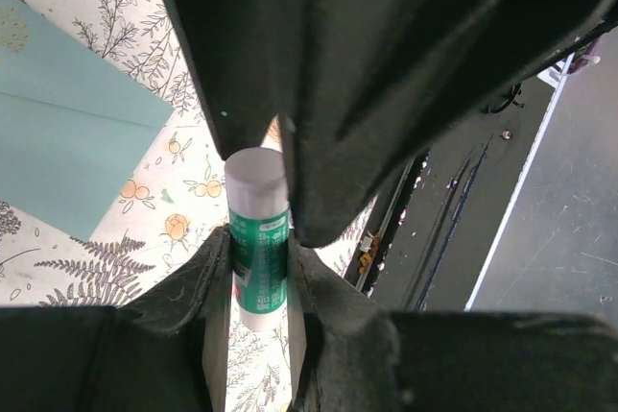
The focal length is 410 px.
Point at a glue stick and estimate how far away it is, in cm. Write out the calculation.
Location: (253, 166)
Edges: (231, 241), (287, 237)
Span in pixels = sqrt((287 - 231)**2 + (241 - 237)**2) = 56 px
True span ~ 1.7 cm
Distance from the camera = focal length * true span / span in pixels = 410 * 1.7 / 56 = 12.4 cm
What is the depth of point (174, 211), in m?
0.30
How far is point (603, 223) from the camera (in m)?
0.48
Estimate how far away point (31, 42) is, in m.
0.25
